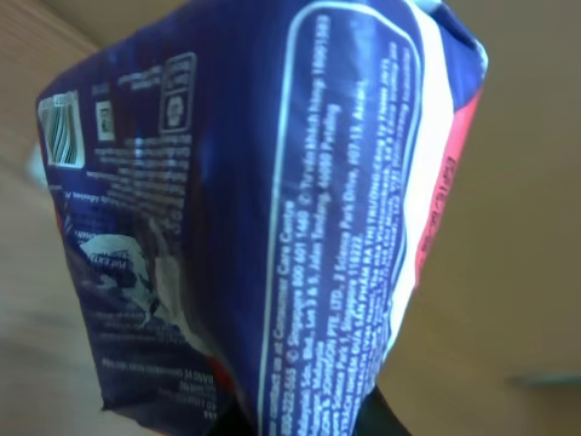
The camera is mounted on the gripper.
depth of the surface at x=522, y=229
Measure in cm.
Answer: 45.0 cm
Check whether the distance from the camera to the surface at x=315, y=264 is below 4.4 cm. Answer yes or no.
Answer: No
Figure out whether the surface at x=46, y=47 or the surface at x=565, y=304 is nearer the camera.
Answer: The surface at x=46, y=47
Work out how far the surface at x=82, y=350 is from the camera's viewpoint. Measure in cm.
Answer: 33.2 cm
